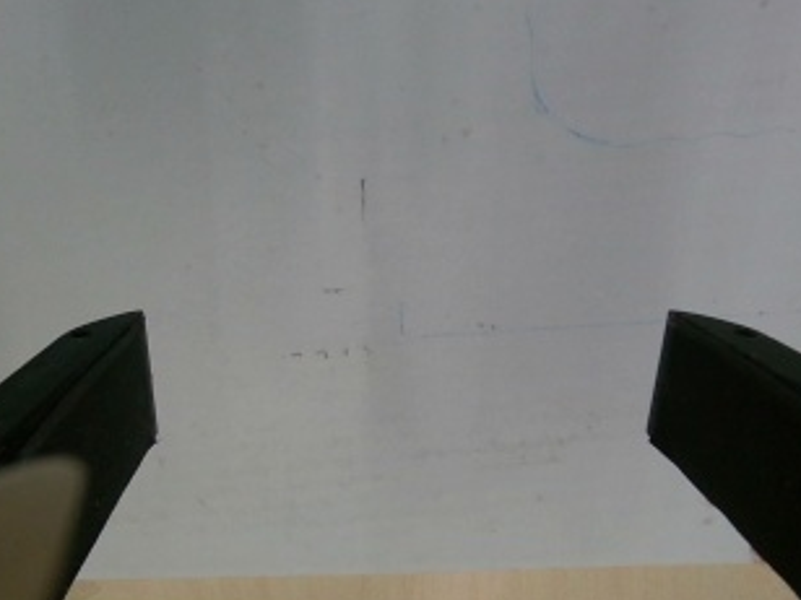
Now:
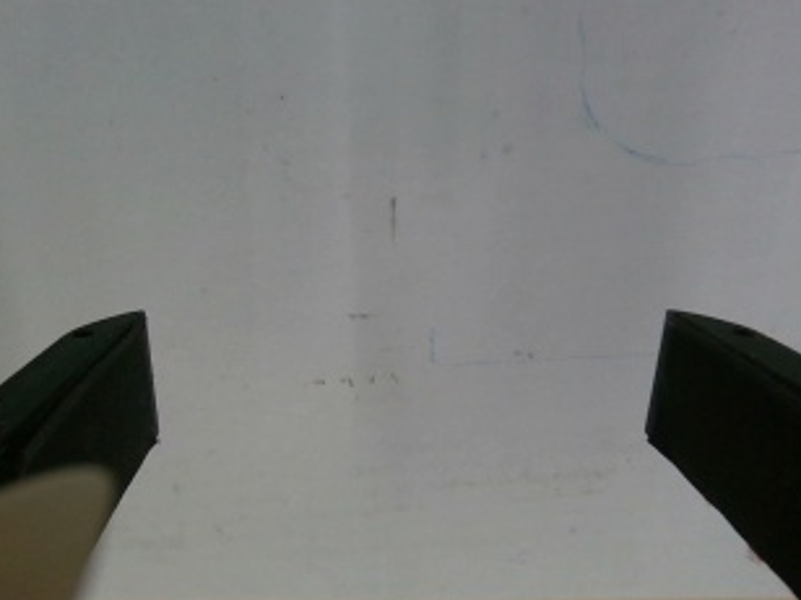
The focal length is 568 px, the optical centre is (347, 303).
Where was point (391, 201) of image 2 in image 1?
[360, 181]
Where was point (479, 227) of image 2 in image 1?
[442, 205]
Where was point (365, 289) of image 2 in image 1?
[338, 265]
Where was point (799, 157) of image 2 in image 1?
[730, 139]
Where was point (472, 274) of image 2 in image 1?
[437, 249]
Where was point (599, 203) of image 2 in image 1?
[551, 182]
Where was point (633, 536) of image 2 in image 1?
[597, 503]
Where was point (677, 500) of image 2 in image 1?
[637, 466]
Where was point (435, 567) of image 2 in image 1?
[410, 537]
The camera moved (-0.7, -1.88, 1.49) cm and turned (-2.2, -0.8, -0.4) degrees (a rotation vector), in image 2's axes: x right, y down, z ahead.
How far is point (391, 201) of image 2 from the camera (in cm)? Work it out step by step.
Match in image 1: (360, 181)
Lens distortion: small
With the camera's turn undone = (360, 181) rotated by (2.2, 0.8, 0.4) degrees = (369, 158)
Shift in y = 158 - 201 = -43 px
Pixels from centre = 158 - 303 = -145 px
Depth = (focal length * move down - pixels from centre * move ahead) / shift = (568 * (-1.88) - (-145) * 1.49) / (-43) = (-1067.84 - (-216.05)) / (-43) = -851.79 / (-43) = 19.8 cm
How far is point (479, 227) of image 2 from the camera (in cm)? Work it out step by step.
Match in image 1: (442, 205)
Lens distortion: small
With the camera's turn undone = (442, 205) rotated by (2.2, 0.8, 0.4) degrees = (452, 183)
Shift in y = 183 - 227 = -44 px
Pixels from centre = 183 - 303 = -120 px
Depth = (focal length * move down - pixels from centre * move ahead) / shift = (568 * (-1.88) - (-120) * 1.49) / (-44) = (-1067.84 - (-178.8)) / (-44) = -889.04 / (-44) = 20.2 cm
